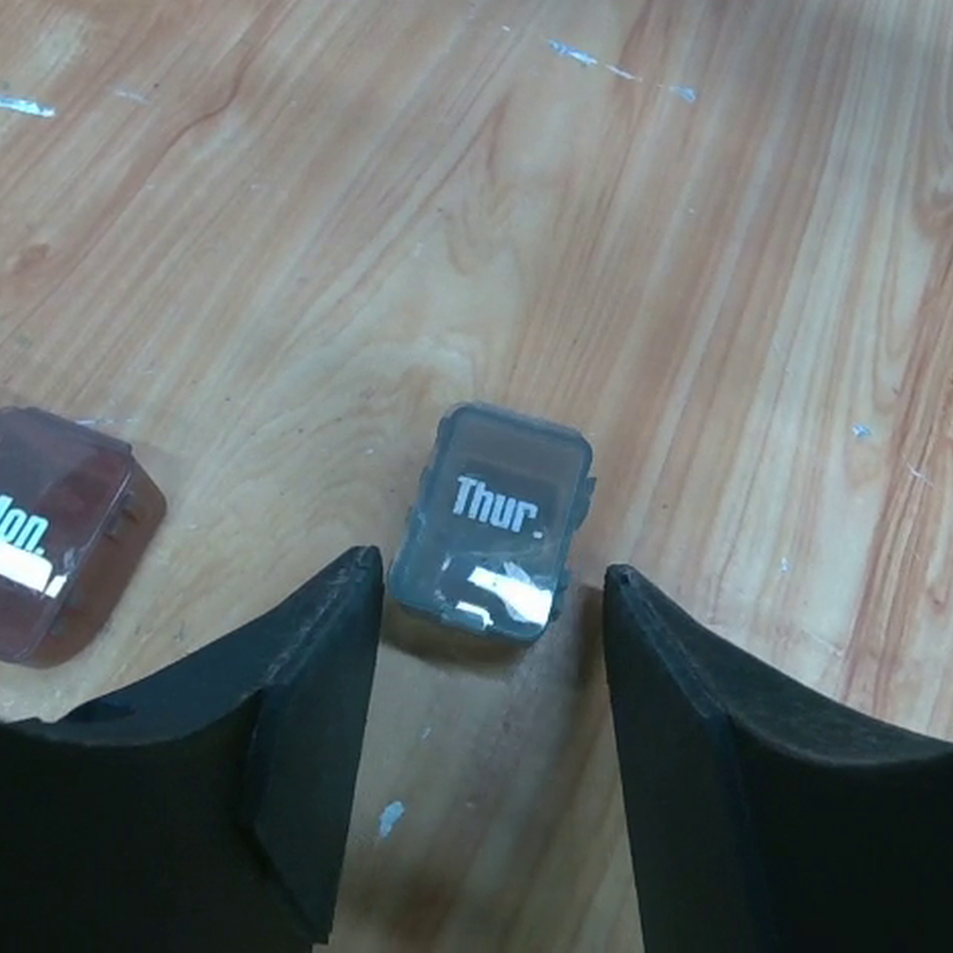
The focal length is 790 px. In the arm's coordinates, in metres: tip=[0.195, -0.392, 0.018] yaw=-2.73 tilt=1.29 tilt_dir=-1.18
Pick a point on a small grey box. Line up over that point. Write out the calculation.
Small grey box: at (506, 488)
Going straight down, the gripper lands at: (490, 574)
Error right in the image ≈ 0.001 m
Error up in the image ≈ 0.010 m
Image right, in the arm's axes = (cos(yaw), sin(yaw)) = (cos(-2.73), sin(-2.73)) = (-0.916, -0.400)
Image up, in the arm's axes = (-sin(yaw), cos(yaw)) = (0.400, -0.916)
Move = error right × image right + error up × image up = 0.001 × (-0.916, -0.400) + 0.010 × (0.400, -0.916) = (0.003, -0.010) m
Target = tip + move = (0.195, -0.392) + (0.003, -0.010) = (0.198, -0.402) m
Length of the move = √(0.003² + (-0.010)²) = 0.010 m
Lined up already (within 0.02 m)? 0.010 < 0.02, so yes
